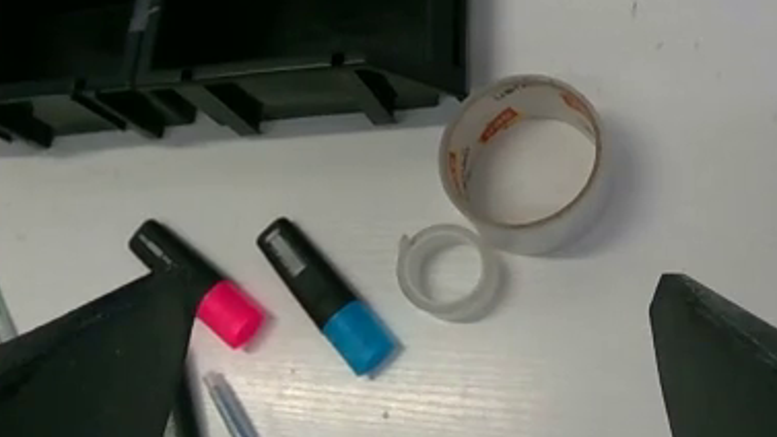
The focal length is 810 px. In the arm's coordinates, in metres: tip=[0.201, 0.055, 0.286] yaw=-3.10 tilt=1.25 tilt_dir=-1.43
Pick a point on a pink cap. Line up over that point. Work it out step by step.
Pink cap: pixel (227, 308)
Where the gripper would land: (602, 420)
Gap right in the image ≈ -0.202 m
Gap up in the image ≈ 0.063 m
Image right, in the arm's axes = (cos(yaw), sin(yaw)) = (cos(-3.10), sin(-3.10)) = (-0.999, -0.042)
Image up, in the arm's axes = (-sin(yaw), cos(yaw)) = (0.042, -0.999)
Move = gap right × image right + gap up × image up = -0.202 × (-0.999, -0.042) + 0.063 × (0.042, -0.999) = (0.204, -0.054) m
New position = tip + move = (0.201, 0.055) + (0.204, -0.054) = (0.405, 0.001) m
Length of the move = √(0.204² + (-0.054)²) = 0.211 m
Lined up already (within 0.02 m)? 0.211 ≥ 0.02, so no
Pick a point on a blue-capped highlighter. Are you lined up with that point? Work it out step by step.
Blue-capped highlighter: pixel (318, 287)
Where the gripper would land: (602, 420)
Gap right in the image ≈ -0.146 m
Gap up in the image ≈ 0.071 m
Image right, in the arm's axes = (cos(yaw), sin(yaw)) = (cos(-3.10), sin(-3.10)) = (-0.999, -0.042)
Image up, in the arm's axes = (-sin(yaw), cos(yaw)) = (0.042, -0.999)
Move = gap right × image right + gap up × image up = -0.146 × (-0.999, -0.042) + 0.071 × (0.042, -0.999) = (0.149, -0.065) m
New position = tip + move = (0.201, 0.055) + (0.149, -0.065) = (0.350, -0.010) m
Length of the move = √(0.149² + (-0.065)²) = 0.163 m
Lined up (within 0.02 m)? 0.163 ≥ 0.02, so no
